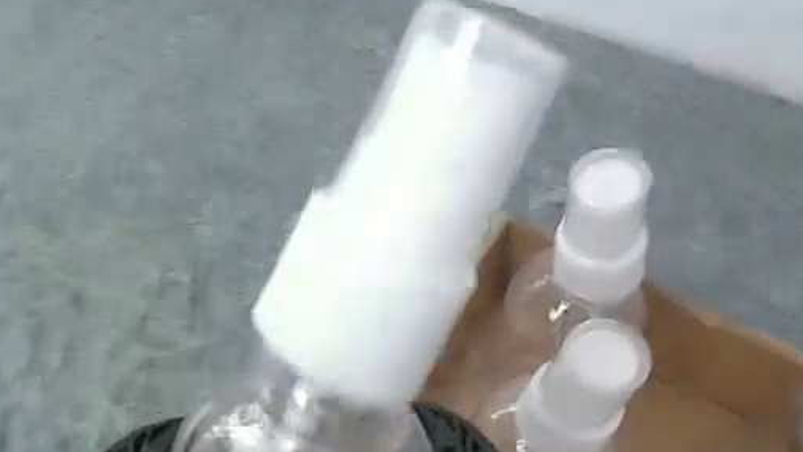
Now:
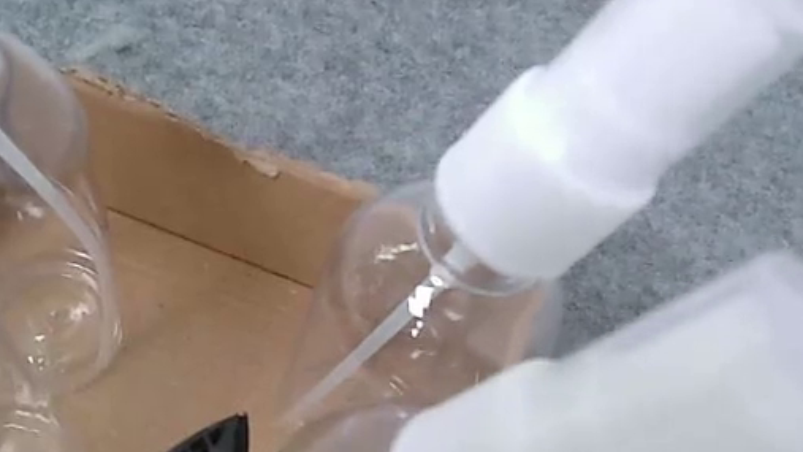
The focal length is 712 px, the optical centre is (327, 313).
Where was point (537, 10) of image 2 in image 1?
out of view
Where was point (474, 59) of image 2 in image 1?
out of view
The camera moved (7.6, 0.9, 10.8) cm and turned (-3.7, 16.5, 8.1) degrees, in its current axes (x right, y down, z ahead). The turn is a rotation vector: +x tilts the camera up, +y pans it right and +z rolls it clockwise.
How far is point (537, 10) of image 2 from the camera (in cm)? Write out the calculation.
Same point in image 1: out of view, so can't triangulate
Depth ≈ 39.7 cm
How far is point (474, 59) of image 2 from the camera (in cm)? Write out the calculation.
Same point in image 1: out of view, so can't triangulate
Depth ≈ 38.2 cm
